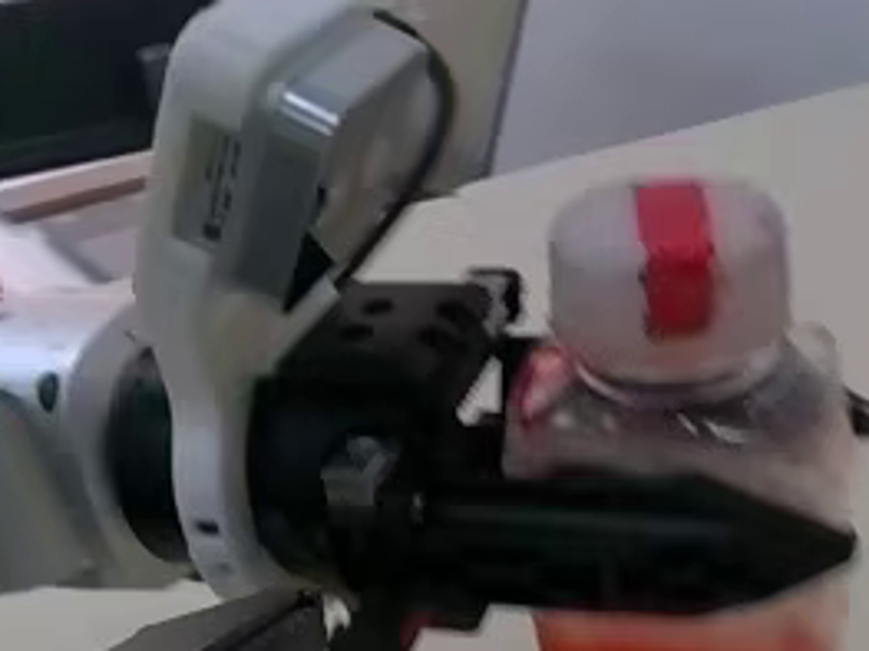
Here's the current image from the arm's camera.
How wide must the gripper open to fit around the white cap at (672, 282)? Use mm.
38

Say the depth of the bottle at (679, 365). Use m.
0.213

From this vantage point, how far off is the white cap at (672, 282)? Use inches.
8.0

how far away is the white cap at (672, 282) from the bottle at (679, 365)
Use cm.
1.5

